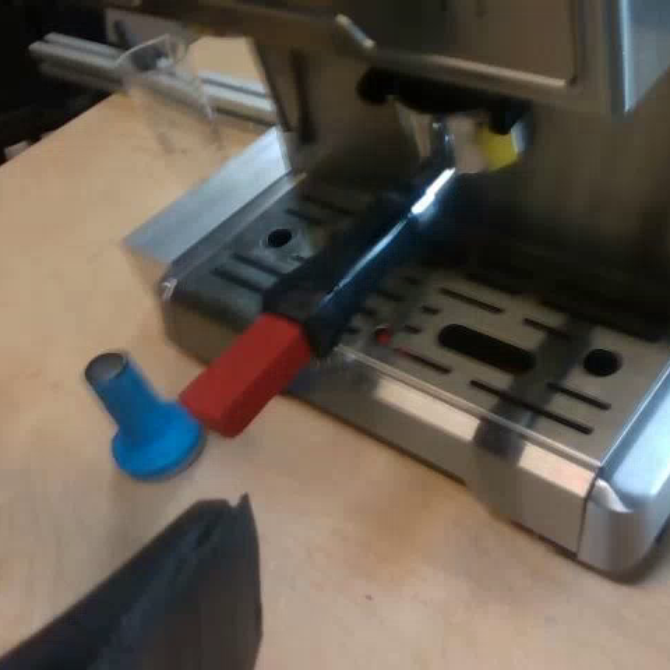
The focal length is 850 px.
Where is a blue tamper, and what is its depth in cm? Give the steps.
Position in the image: (143, 420)
Endpoints: (86, 372), (183, 469)
Apparent size = √((183 - 86)² + (469 - 372)²) = 137 px
Physical size ≈ 7.4 cm
Depth = focal length × physical size / apparent size = 850 × 7.4 / 137 = 45.9 cm
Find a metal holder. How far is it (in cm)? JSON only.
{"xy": [447, 154], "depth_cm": 35.6}
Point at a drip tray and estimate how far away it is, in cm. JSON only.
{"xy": [514, 363], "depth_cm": 42.1}
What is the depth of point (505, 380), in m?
0.406
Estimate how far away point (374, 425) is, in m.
0.435
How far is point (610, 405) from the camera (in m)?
0.385
